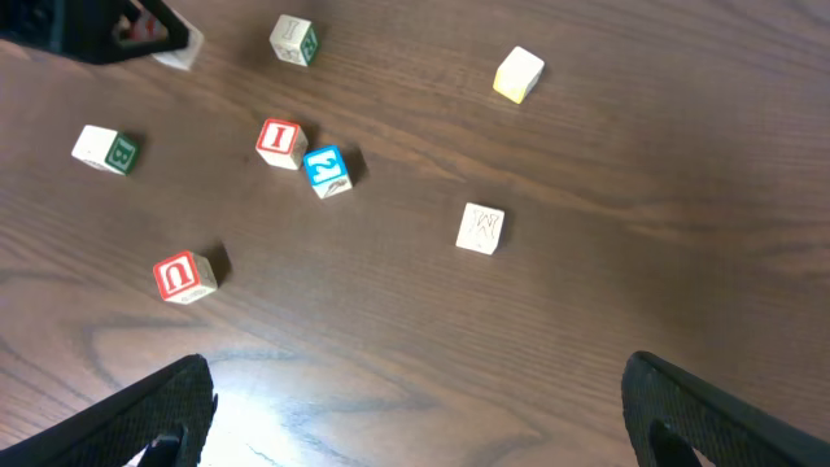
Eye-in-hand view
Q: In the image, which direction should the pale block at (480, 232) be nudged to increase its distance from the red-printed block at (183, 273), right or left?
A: right
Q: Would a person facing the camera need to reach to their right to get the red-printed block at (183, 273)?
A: yes
